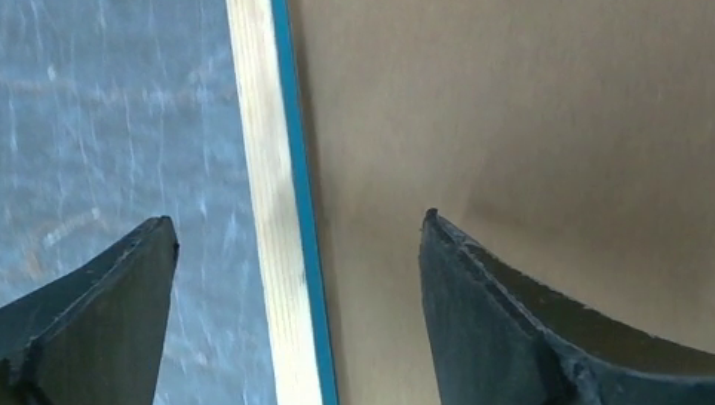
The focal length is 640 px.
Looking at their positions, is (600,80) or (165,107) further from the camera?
(165,107)

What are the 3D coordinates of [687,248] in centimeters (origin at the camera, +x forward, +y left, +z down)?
(14.5, -7.1, 1.0)

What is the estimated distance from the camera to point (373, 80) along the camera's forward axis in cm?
17.3

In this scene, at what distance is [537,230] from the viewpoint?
0.16 meters

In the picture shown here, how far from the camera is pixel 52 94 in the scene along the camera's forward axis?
0.23 m

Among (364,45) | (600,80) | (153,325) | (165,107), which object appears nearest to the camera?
(153,325)

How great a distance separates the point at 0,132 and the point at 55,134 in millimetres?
33

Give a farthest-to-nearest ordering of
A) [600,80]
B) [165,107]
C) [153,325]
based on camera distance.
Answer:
[165,107] → [600,80] → [153,325]

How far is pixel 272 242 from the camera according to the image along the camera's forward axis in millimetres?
190

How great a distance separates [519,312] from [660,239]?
7.1 cm

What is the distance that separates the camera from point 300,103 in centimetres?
18.1

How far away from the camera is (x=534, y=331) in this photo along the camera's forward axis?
8.4 centimetres

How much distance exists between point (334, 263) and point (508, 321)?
0.10 m

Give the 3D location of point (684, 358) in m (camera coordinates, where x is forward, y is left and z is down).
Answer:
(0.074, -0.036, 0.017)

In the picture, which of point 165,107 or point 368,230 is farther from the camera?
point 165,107

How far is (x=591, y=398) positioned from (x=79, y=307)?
0.07 meters

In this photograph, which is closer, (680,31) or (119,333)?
(119,333)

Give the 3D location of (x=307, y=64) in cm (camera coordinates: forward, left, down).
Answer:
(17.9, 1.4, -3.9)

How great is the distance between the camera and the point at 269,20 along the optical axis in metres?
0.18

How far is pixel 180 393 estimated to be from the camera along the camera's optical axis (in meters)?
0.22

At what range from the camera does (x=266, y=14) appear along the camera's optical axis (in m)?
0.18

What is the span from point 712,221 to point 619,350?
8.1 centimetres

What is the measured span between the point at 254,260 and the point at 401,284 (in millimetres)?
51
